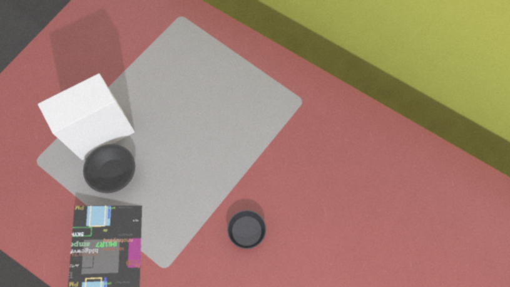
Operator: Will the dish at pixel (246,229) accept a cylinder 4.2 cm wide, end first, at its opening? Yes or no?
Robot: Yes.
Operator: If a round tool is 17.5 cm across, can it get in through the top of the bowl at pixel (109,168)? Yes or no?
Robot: No.
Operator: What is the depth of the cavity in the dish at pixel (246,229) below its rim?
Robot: 1.6 cm.
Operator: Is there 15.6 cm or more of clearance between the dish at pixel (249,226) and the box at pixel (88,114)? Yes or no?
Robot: Yes.
